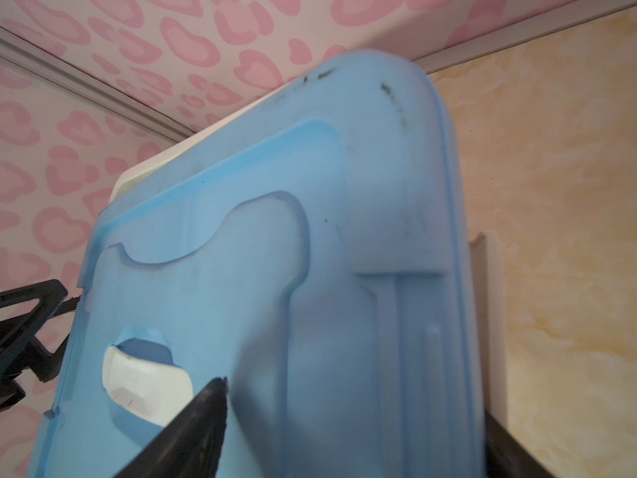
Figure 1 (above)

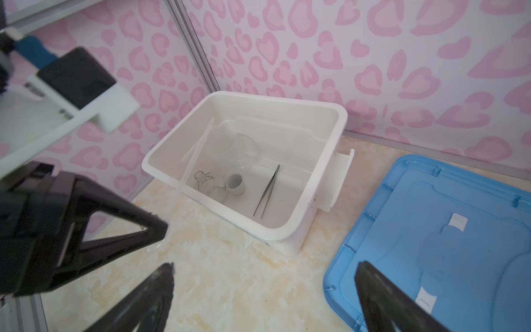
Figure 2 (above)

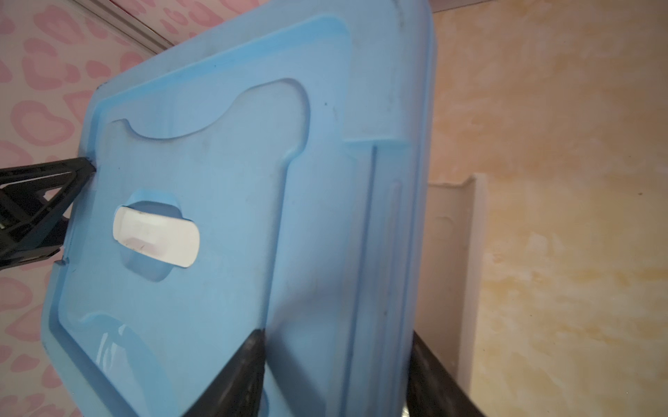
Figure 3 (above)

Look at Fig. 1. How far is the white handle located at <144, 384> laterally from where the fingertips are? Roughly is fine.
left by 0.09 meters

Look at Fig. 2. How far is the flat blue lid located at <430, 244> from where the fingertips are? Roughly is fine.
0.35 meters

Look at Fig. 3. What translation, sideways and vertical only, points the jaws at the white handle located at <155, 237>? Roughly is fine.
left by 0.11 meters, then up by 0.01 meters

